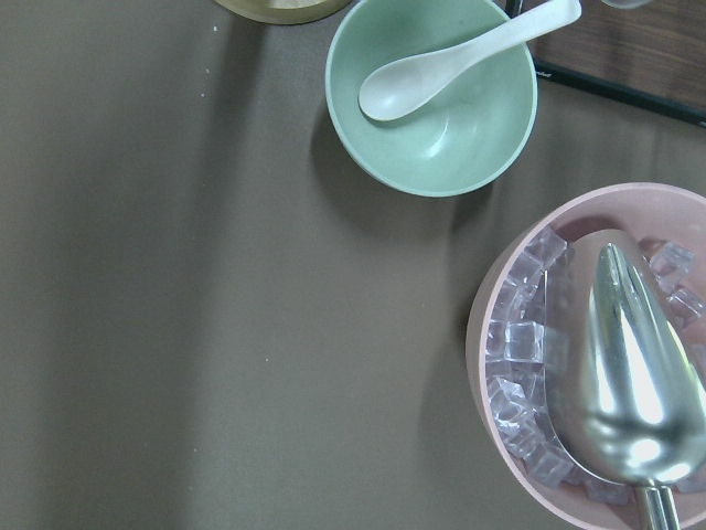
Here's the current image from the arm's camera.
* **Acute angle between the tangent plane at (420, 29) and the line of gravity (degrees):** 29°
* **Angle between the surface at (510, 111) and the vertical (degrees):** 31°
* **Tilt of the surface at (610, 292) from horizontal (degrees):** 34°
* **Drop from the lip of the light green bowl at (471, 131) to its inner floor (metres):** 0.051 meters
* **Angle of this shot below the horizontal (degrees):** 82°
